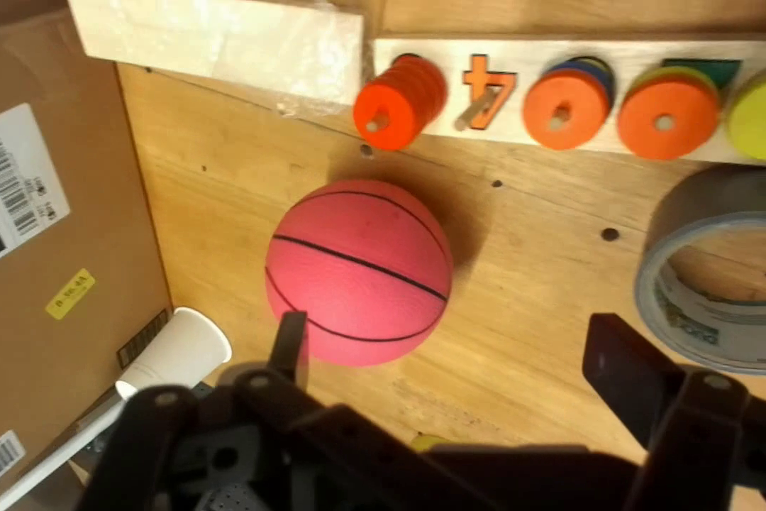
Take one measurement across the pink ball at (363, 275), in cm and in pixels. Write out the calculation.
Real size ≈ 11.2 cm
Endpoints: (298, 203), (422, 340)
Apparent size = √((422 − 298)² + (340 − 203)²) = 185 px
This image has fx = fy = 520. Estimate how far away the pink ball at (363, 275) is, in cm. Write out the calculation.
Depth = focal length × real size / apparent size = 520 × 11.2 / 185 = 31.5 cm
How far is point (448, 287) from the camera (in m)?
0.315
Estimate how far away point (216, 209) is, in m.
0.479
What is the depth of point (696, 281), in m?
0.287
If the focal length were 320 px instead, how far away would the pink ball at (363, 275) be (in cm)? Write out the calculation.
Depth = focal length × real size / apparent size = 320 × 11.2 / 185 = 19.4 cm
